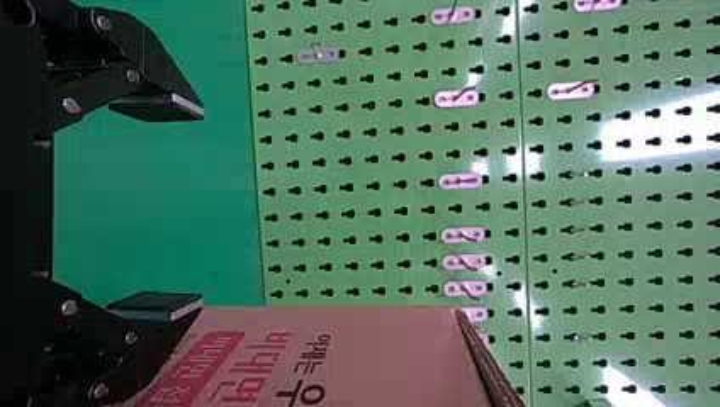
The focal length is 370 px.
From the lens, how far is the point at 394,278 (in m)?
0.703

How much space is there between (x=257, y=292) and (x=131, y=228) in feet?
0.952

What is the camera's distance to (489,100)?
66.2 centimetres

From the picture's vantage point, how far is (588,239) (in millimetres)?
663

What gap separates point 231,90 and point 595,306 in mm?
795

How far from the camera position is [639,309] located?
0.663 m

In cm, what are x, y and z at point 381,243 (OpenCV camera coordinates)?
(4.2, 7.1, 70.0)

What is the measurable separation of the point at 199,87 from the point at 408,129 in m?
0.413

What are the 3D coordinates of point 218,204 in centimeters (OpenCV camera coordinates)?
(-27.9, -0.3, 72.5)

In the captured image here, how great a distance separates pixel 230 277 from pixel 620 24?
0.854 metres

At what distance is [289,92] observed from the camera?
69.5 cm

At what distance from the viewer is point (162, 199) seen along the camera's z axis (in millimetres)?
733

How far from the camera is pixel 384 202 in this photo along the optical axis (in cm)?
69.4

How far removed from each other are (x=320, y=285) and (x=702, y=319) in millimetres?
696

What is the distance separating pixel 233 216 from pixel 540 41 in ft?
2.152

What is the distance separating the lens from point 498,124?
66.3 cm

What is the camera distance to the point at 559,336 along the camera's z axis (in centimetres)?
68.0

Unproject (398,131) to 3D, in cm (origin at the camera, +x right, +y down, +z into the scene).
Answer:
(7.5, -14.3, 70.0)
